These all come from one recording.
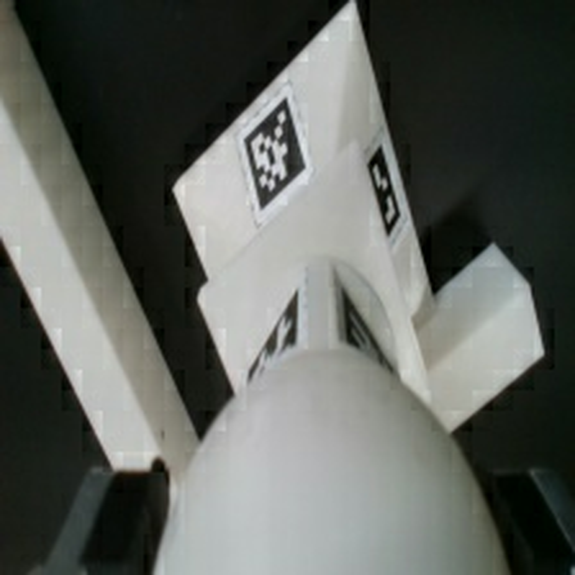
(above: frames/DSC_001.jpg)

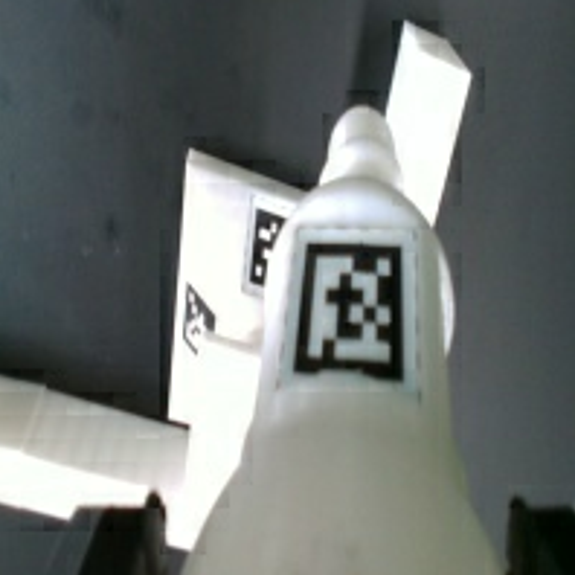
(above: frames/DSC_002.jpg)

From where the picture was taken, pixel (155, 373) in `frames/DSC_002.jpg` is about 0.25 m away.
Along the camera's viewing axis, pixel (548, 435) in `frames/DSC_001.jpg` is 0.21 m out.
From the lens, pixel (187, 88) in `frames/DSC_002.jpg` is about 0.21 m away.
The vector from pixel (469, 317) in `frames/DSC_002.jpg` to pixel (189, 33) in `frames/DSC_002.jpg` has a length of 0.16 m.
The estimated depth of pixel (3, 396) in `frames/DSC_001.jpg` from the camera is 0.20 m.
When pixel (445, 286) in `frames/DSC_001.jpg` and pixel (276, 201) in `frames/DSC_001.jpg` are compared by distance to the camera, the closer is pixel (276, 201) in `frames/DSC_001.jpg`.
